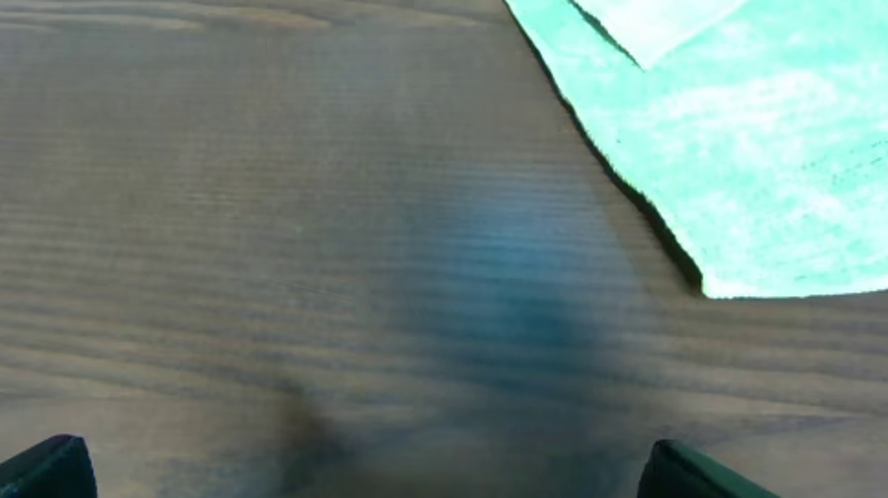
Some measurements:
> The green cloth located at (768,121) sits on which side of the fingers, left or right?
Right
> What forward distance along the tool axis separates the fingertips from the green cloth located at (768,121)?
16.7 centimetres
